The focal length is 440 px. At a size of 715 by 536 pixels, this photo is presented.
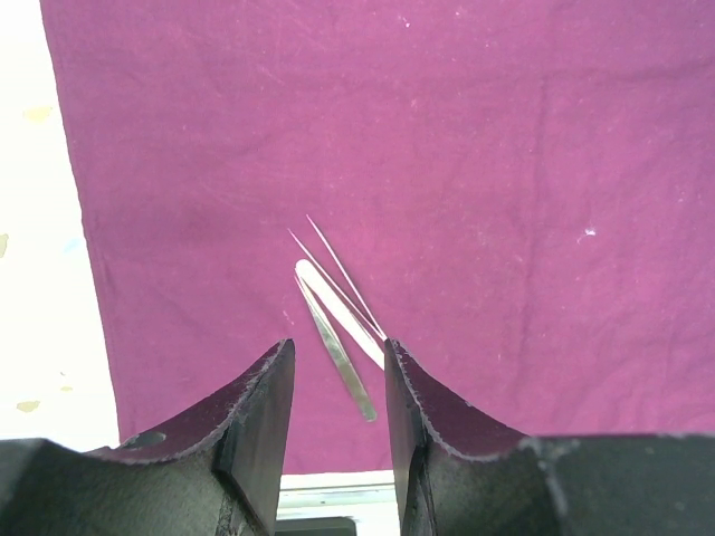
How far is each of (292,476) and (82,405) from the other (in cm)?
16.6

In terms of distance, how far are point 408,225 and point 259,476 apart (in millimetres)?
229

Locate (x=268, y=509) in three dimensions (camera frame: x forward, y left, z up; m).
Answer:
(0.099, 0.022, -0.055)

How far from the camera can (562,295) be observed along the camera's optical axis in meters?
0.320

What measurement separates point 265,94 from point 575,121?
0.206 m

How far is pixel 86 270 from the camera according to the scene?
0.294 m

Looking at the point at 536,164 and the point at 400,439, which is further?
the point at 536,164

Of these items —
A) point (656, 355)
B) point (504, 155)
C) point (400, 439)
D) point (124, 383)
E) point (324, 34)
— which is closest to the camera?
point (400, 439)

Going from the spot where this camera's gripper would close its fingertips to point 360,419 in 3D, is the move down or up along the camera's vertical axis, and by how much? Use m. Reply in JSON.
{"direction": "down", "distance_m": 0.089}

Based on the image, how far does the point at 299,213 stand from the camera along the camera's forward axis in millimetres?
294

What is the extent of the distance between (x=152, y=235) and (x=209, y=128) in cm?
8.0

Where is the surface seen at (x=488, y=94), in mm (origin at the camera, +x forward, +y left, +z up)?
(282, -81, 116)

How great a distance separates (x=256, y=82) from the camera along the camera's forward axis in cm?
27.2

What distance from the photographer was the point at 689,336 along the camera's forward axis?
0.336m

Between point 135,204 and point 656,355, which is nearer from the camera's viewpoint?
point 135,204

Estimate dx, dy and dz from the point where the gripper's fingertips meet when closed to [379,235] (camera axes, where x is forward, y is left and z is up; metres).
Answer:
(0.153, -0.018, 0.050)

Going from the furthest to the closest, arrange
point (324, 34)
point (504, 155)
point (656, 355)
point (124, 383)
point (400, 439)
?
point (656, 355) > point (124, 383) > point (504, 155) > point (324, 34) > point (400, 439)

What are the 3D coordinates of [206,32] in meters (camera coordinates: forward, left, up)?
(0.263, 0.097, 0.146)

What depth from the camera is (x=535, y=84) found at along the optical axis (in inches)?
11.13

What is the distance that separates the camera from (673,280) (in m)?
0.323

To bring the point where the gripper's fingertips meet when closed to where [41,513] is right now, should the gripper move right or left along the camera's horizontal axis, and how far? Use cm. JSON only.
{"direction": "left", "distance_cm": 1.7}

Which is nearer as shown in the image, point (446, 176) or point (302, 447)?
point (446, 176)

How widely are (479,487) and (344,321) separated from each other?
0.270 meters

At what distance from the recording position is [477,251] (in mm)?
308

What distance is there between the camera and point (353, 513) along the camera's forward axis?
0.360m

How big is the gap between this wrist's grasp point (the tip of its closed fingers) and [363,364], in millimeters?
181

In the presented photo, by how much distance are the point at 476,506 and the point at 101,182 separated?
308 millimetres
